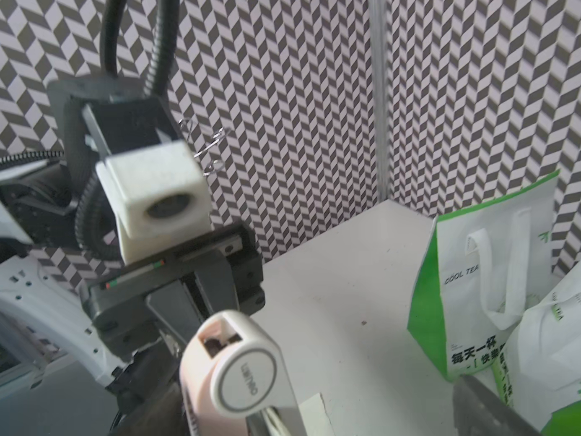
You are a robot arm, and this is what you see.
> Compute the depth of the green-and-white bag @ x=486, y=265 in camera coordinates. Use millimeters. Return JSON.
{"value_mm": 379}
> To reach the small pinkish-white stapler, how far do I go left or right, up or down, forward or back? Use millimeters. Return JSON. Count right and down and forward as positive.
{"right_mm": -24, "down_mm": -10, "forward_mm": -3}
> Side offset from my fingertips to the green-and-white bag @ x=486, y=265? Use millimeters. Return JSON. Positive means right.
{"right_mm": 248}
